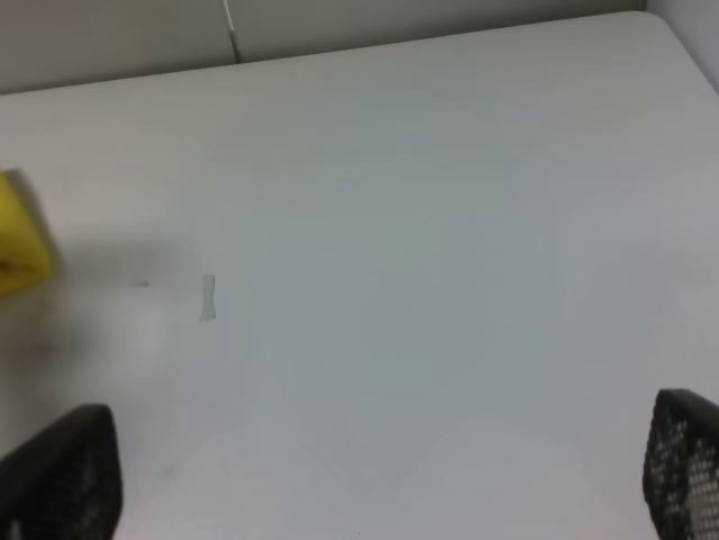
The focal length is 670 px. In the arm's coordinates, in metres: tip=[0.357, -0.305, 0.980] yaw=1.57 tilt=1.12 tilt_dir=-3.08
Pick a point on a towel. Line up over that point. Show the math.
Towel: at (17, 249)
Where the gripper would land: below the picture
Offset right in the picture ~ -0.267 m
Offset up in the picture ~ 0.274 m
Picture right, in the arm's axes = (cos(yaw), sin(yaw)) = (cos(1.57), sin(1.57)) = (0.001, 1.000)
Picture up, in the arm's axes = (-sin(yaw), cos(yaw)) = (-1.000, 0.001)
Move = offset right * picture right + offset up * picture up = -0.267 * (0.001, 1.000) + 0.274 * (-1.000, 0.001) = (-0.274, -0.267) m
Target = tip + move = (0.357, -0.305) + (-0.274, -0.267) = (0.083, -0.572) m
Distance to move = sqrt((-0.274)**2 + (-0.267)**2) = 0.383 m
Lined up already (within 0.02 m)? 0.383 >= 0.02, so no
